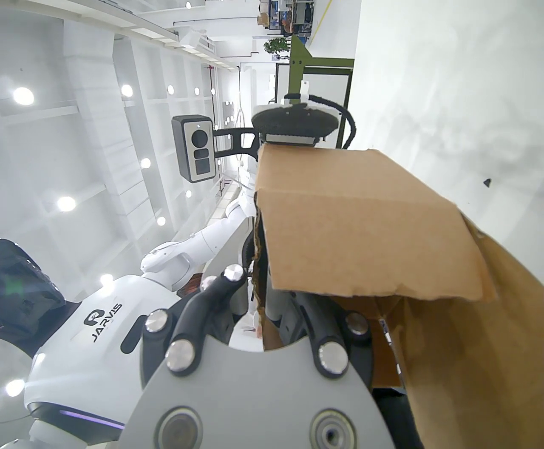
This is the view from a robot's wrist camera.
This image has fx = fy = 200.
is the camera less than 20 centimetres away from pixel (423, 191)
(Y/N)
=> Y
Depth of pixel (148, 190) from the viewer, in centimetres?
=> ~450.5 centimetres
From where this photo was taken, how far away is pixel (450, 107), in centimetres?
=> ~20.7 centimetres
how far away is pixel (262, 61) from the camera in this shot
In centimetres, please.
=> ~482.9 centimetres
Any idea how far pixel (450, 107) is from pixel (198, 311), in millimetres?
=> ~306 millimetres
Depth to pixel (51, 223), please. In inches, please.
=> ~112.6 inches
